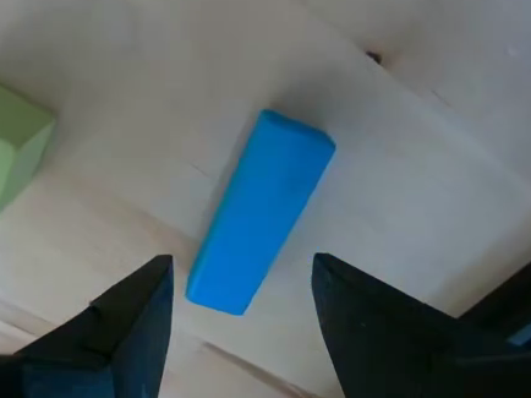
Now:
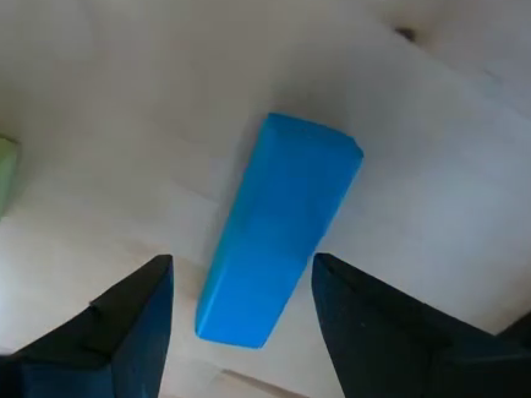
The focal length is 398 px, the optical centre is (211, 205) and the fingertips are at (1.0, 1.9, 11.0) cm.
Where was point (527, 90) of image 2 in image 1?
[466, 109]
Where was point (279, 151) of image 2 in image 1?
[270, 142]
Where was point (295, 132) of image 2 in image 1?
[284, 127]
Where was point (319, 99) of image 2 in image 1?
[305, 102]
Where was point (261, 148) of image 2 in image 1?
[255, 138]
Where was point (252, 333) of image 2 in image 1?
[235, 299]
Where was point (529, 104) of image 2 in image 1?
[467, 122]
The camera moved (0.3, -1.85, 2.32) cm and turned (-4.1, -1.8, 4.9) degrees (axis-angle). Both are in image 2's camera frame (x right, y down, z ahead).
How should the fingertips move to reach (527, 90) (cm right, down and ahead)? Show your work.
In image 1: (466, 109)
Lens distortion: small
Without the rotation = (466, 109) rotated by (4.1, 1.8, -4.9) degrees = (479, 53)
Disparity in x = 479 - 527 = -48 px
Pixels from centre = 479 - 211 = 268 px
Depth = (focal length * move right - pixels from centre * move ahead) / disparity = (398 * 0.3 - 268 * 2.32) / (-48) = (119.4 - 621.76) / (-48) = -502.36 / (-48) = 10.5 cm
Right of the camera ~ 8.5 cm
Down from the camera ~ -3.1 cm
Offset = (right, down, depth) - fingertips = (8.5, -3.1, 10.5) - (1.0, 1.9, 11.0) = (7.5, -5.0, -0.5) cm
Would closing now pinch that exact spot? no
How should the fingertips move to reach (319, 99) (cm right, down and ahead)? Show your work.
In image 1: (305, 102)
Lens distortion: small
Without the rotation = (305, 102) rotated by (4.1, 1.8, -4.9) degrees = (310, 62)
Disparity in y = 62 - 99 = -37 px
Pixels from centre = 62 - 205 = -143 px
Depth = (focal length * move down - pixels from centre * move ahead) / disparity = (398 * (-1.85) - (-143) * 2.32) / (-37) = (-736.3 - (-331.76)) / (-37) = -404.54 / (-37) = 10.9 cm
Right of the camera = (x - centre x) * depth / focal length = (319 - 211) * 10.9 / 398 = 3.0 cm
Down from the camera = (y - centre y) * depth / focal length = (99 - 205) * 10.9 / 398 = -2.9 cm
Offset = (right, down, depth) - fingertips = (3.0, -2.9, 10.9) - (1.0, 1.9, 11.0) = (2.0, -4.8, -0.1) cm
Would closing now pinch that exact spot? no
